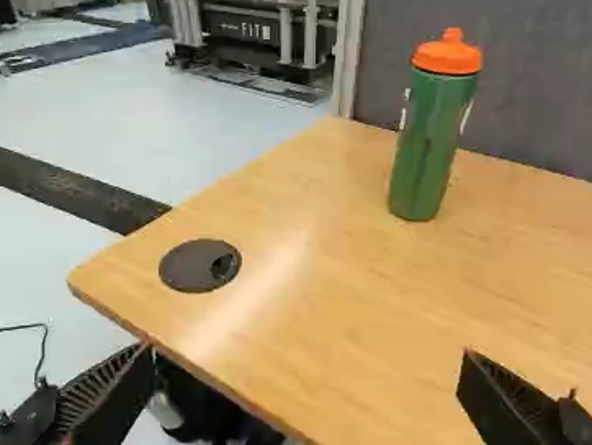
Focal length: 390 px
What's the range from the camera to the orange cap seen at [447, 58]? (in centimetres) Use a full sentence. Answer: The camera is 42.0 centimeters from the orange cap seen at [447, 58].
How far apart are the grey fabric partition seen at [586, 23] and the orange cap seen at [447, 58] in real space, point to point? (in centimetres) Tell me briefly. Answer: Roughly 32.9 centimeters.
What distance is point [465, 74] from the camera at? (in centimetres) Tell me briefly. Answer: Roughly 42.4 centimeters.
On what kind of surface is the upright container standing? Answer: It is standing on a light wood-coloured tabletop.
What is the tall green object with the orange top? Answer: It is a drinking bottle.
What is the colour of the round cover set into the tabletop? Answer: Dark brown or black
Where along the depth axis is the grey fabric partition seen at [586, 23], counting from the camera? (in centimetres) Use a full sentence. Answer: The camera is 58.1 centimeters from the grey fabric partition seen at [586, 23].
